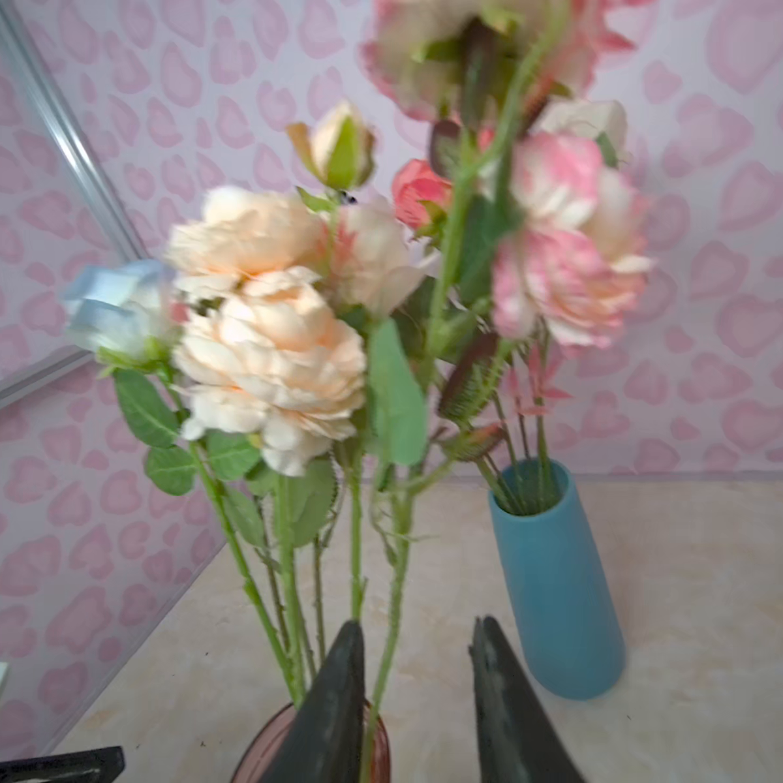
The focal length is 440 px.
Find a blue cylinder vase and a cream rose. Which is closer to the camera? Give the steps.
Blue cylinder vase: at (547, 552), depth: about 34.2 cm
Cream rose: at (269, 357), depth: about 15.9 cm
Depths: 15.9 < 34.2
Closer: cream rose
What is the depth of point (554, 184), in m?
0.130
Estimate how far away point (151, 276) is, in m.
0.228
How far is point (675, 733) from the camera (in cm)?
37.5
